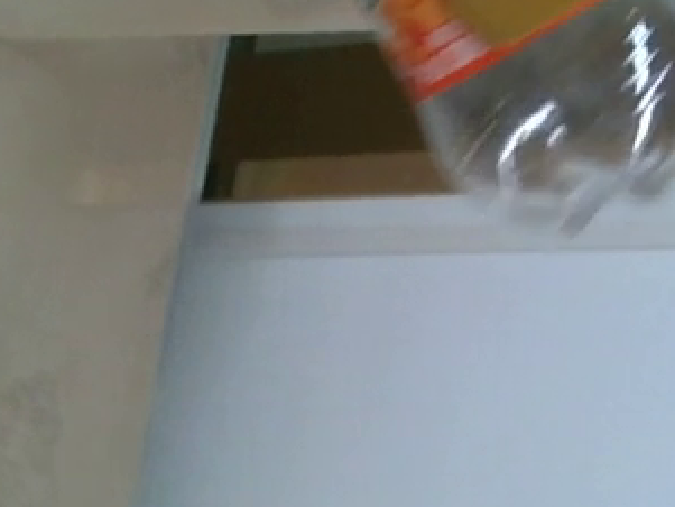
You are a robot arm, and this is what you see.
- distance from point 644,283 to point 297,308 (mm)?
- I'd say 324 millimetres.
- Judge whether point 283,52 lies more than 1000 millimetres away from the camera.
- yes
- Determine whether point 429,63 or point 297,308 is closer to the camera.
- Point 429,63 is closest.
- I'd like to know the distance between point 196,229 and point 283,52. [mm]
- Roughly 1552 millimetres.
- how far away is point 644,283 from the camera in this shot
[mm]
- The depth is 782 millimetres.
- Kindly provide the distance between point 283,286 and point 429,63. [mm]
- About 695 millimetres, straight-line.
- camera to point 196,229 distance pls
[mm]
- That's 939 millimetres.
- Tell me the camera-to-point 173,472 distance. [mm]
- Approximately 824 millimetres.
